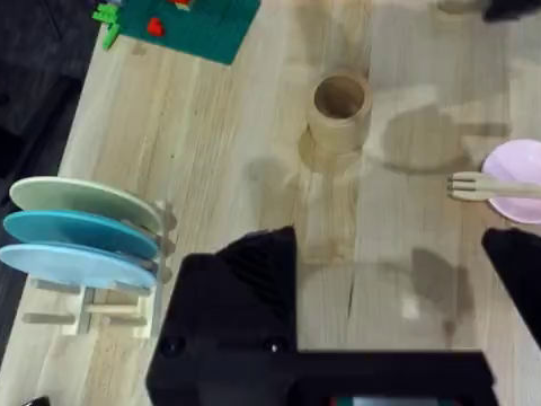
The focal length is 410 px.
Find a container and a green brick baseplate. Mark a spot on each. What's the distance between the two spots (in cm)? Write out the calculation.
Container: at (337, 107), depth ≈ 39.2 cm
Green brick baseplate: at (183, 24), depth ≈ 46.5 cm
Difference in the image plane ≈ 20.2 cm
Depth difference = 46.5 − 39.2 = 7.3 cm
Total distance = √(difference in the image plane² + depth difference²) = √(20.2² + 7.3²) = 21.5 cm
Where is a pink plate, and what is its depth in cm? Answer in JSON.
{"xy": [532, 169], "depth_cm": 37.3}
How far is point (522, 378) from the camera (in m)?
0.331
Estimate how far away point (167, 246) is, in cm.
39.5
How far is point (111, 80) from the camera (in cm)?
45.9
